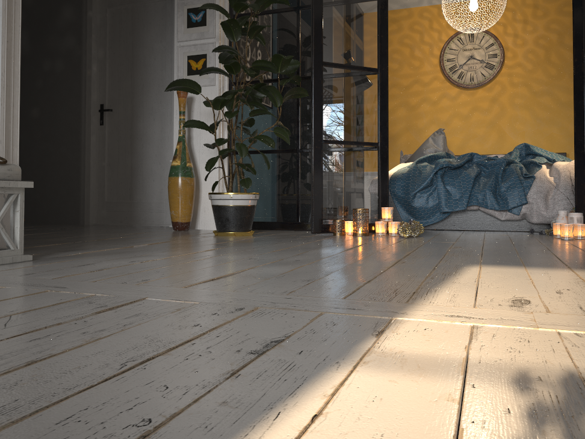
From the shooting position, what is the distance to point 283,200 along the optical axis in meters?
4.29

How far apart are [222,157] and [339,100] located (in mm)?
936

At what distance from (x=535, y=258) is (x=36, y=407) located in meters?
2.12

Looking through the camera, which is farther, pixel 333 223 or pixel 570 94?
pixel 570 94

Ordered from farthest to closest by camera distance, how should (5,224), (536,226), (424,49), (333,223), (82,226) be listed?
(424,49)
(82,226)
(536,226)
(333,223)
(5,224)

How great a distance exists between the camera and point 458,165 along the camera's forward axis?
4296mm

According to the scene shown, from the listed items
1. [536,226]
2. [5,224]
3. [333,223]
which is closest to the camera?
[5,224]

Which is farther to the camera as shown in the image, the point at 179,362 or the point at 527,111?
the point at 527,111

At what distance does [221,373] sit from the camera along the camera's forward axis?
0.79 m

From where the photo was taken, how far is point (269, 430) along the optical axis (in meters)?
0.60

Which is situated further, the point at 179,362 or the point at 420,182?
the point at 420,182

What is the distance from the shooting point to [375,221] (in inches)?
156

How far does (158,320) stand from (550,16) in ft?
20.7

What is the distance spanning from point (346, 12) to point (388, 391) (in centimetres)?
353

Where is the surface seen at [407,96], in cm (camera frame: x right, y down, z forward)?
(142, -152, 652)

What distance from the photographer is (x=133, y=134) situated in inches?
198

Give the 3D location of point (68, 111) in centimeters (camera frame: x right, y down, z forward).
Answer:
(-218, -105, 514)

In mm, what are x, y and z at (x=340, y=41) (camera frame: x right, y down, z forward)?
(346, -1287, 3772)

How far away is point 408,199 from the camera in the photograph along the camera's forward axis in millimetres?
4286

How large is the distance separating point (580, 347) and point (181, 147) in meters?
3.58

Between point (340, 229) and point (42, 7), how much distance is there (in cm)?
386

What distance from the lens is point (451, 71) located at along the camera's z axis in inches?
247

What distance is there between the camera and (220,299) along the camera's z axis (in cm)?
136
